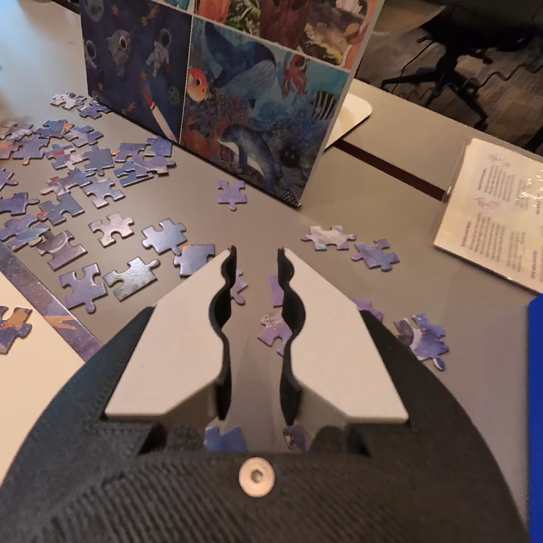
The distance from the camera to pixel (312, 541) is 4.3 centimetres.
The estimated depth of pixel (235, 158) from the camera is 28.8 centimetres.
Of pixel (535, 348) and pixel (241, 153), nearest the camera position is pixel (535, 348).
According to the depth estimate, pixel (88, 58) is 32.2 centimetres from the camera.
